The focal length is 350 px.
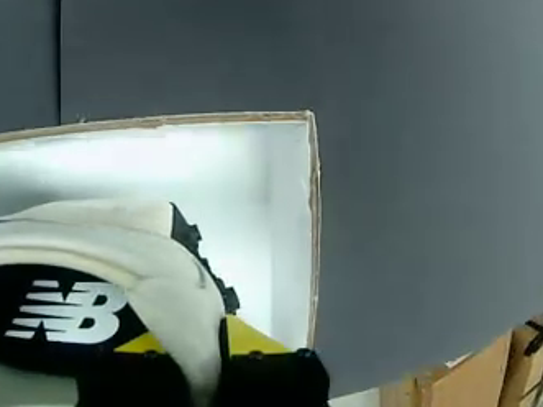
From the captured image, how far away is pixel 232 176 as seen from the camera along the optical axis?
0.20m

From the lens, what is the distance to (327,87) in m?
0.30

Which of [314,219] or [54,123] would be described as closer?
[314,219]

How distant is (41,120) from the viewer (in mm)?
243

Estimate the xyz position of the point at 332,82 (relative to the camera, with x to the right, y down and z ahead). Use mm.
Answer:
(59, -109, 302)

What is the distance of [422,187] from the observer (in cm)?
34.9

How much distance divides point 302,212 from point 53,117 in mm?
220

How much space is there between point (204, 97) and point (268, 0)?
10.9 centimetres

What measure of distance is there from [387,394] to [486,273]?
131.0 cm

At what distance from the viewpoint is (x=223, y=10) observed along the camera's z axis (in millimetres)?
265

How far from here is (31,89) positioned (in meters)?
0.23

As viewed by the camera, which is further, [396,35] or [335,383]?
[335,383]

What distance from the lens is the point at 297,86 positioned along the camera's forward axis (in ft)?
0.96

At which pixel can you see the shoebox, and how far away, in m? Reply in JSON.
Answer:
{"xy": [274, 204], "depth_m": 0.206}

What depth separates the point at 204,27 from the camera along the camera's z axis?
0.866 feet

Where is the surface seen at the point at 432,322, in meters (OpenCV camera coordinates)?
(0.214, 0.150, 0.395)

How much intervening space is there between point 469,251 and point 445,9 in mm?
291

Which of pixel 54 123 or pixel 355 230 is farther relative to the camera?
pixel 355 230
